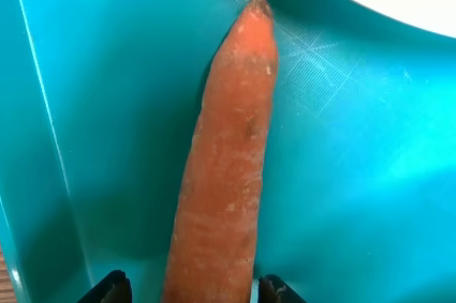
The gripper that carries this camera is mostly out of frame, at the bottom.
Q1. With depth held fixed, what translation aligns the gripper with the teal tray seen at (366,165) in millimeters? No need to be exact.
A1. 48 to the right, 30 up

Q2. From the fingertips, how far forward (along the gripper axis) is the teal tray seen at (366,165) in millimeters? No need to be exact.
A2. 15

